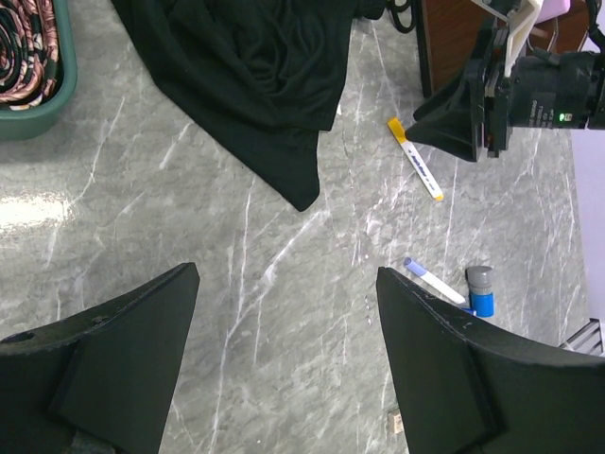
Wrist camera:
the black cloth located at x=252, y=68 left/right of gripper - Left.
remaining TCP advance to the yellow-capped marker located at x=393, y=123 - 28.8 centimeters.
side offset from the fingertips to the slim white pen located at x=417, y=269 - Right 14.2 centimeters.
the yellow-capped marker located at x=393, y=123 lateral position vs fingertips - Right 10.9 centimeters.
